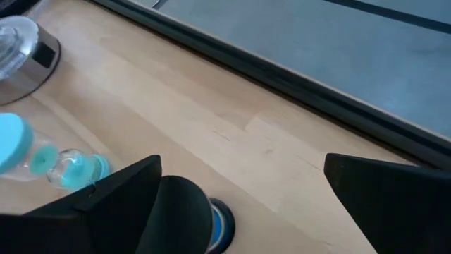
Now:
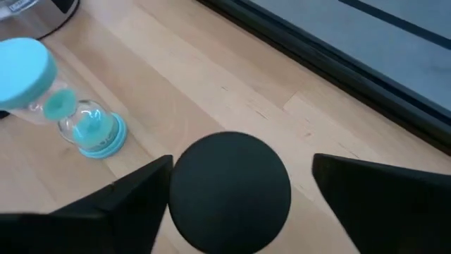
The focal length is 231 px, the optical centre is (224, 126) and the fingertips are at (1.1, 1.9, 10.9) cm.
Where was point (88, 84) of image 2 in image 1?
[74, 132]
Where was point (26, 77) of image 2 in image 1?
[9, 146]
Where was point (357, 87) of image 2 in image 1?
[309, 102]
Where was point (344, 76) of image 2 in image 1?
[297, 94]
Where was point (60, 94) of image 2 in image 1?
[42, 151]
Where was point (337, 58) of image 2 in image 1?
[288, 79]
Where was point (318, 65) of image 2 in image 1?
[273, 86]
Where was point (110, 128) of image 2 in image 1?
[92, 170]
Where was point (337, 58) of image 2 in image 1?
[288, 78]
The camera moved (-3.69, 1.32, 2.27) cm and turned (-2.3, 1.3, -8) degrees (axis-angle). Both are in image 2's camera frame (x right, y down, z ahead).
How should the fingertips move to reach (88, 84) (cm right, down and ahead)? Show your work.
In image 1: (74, 132)
Lens distortion: small
Corrected for the turn = (74, 132) rotated by (2.3, -1.3, 8) degrees = (67, 101)
Shift in x = 67 - 88 = -21 px
Pixels from centre = 67 - 224 = -157 px
Depth = (focal length · move right - pixels from centre · move ahead) / shift = (231 · (-3.69) - (-157) · 2.27) / (-21) = (-852.39 - (-356.39)) / (-21) = -496 / (-21) = 23.6 cm
Right of the camera ≈ -14.1 cm
Down from the camera ≈ -4.3 cm
Offset = (right, down, depth) - fingertips = (-14.1, -4.3, 23.6) - (1.1, 1.9, 10.9) = (-15.2, -6.2, 12.7) cm
Between the fingers? no
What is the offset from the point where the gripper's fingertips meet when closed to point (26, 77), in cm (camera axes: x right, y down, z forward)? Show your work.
In image 1: (9, 146)
Lens distortion: small
Corrected for the turn = (9, 146) rotated by (2.3, -1.3, 8) degrees = (-1, 106)
Shift in y = 106 - 77 = 29 px
Pixels from centre = 106 - 126 = -20 px
Depth = (focal length · move down - pixels from centre · move ahead) / shift = (231 · 1.32 - (-20) · 2.27) / 29 = (304.92 - (-45.4)) / 29 = 350.32 / 29 = 12.1 cm
Right of the camera ≈ -10.6 cm
Down from the camera ≈ -2.6 cm
Offset = (right, down, depth) - fingertips = (-10.6, -2.6, 12.1) - (1.1, 1.9, 10.9) = (-11.7, -4.5, 1.2) cm
Between the fingers? no
